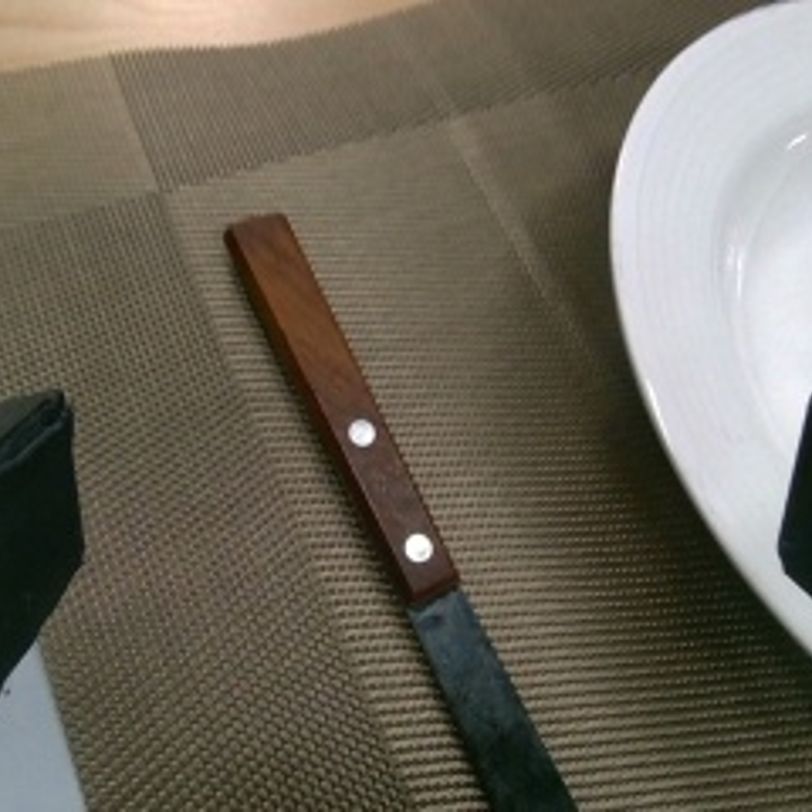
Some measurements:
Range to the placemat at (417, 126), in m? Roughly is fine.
0.21 meters
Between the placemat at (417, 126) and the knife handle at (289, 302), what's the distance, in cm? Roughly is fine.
8 centimeters
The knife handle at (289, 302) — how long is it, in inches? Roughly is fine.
4 inches
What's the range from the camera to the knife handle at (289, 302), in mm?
173 millimeters
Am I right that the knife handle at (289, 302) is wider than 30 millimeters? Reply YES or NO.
NO
